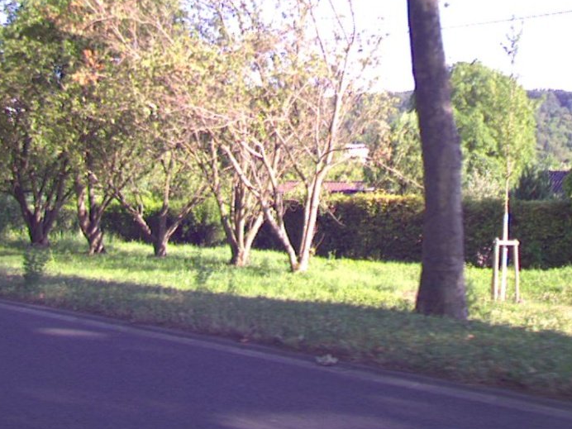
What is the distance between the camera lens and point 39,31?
25.6m

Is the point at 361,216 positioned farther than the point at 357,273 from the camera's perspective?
Yes

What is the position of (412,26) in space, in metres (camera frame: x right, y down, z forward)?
(1.29, -1.86, 8.26)

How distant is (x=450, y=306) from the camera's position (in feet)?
56.2

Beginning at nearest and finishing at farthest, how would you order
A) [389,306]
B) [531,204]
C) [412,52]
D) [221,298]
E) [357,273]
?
1. [412,52]
2. [389,306]
3. [221,298]
4. [357,273]
5. [531,204]

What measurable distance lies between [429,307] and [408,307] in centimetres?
45

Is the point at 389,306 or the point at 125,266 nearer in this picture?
the point at 389,306

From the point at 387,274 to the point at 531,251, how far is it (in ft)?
17.2

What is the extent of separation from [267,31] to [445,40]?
15.4 m

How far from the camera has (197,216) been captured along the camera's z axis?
33555 millimetres

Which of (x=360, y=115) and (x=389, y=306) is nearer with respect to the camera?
(x=389, y=306)

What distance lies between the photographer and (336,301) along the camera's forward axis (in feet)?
60.7

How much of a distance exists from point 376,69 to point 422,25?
17.5 m

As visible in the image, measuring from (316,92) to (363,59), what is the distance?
71.9 inches

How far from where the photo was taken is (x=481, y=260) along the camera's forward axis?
26304mm

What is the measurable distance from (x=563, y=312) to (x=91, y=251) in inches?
713

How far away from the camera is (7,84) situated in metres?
23.1

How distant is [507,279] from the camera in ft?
67.9

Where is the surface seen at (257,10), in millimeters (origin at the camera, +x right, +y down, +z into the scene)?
(-890, -6189, 25350)

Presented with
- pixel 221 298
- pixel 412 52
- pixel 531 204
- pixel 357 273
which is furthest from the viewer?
pixel 531 204

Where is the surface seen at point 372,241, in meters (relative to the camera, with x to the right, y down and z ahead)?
(2.94, 0.88, 28.14)

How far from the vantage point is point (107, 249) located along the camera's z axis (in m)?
30.3

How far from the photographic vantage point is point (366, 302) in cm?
1866
